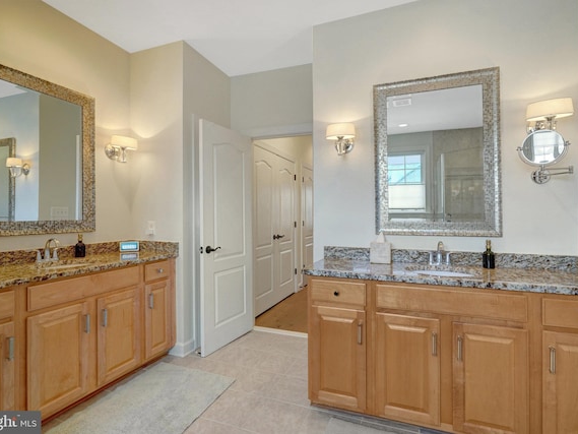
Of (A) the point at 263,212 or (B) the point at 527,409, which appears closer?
(B) the point at 527,409

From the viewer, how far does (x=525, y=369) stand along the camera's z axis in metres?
1.51

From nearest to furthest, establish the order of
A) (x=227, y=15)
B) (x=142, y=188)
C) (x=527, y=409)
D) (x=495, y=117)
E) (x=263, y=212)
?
(x=527, y=409)
(x=495, y=117)
(x=227, y=15)
(x=142, y=188)
(x=263, y=212)

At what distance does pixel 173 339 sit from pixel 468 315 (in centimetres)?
238

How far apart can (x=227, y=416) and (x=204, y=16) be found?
2.92m

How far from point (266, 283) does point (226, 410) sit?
209 cm

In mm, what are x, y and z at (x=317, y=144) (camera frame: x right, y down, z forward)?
(234, -589, 2462)

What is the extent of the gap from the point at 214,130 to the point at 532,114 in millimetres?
2401

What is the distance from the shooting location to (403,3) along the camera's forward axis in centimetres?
220

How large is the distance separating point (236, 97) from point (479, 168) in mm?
2604

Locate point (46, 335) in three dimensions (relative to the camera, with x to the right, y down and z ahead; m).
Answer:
(-1.42, 0.70, 1.81)

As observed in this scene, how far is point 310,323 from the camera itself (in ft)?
6.40

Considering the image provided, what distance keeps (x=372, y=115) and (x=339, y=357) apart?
1721 millimetres

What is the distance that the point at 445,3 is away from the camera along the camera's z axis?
211cm

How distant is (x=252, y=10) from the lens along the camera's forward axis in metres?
2.35

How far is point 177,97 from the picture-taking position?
2783 mm

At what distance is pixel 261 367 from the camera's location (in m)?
2.54

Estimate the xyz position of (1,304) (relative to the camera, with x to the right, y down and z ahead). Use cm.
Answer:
(-149, 45, 161)

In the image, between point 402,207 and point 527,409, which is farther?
point 402,207

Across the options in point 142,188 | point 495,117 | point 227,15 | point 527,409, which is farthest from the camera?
point 142,188

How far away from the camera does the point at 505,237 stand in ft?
6.46

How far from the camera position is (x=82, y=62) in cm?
259
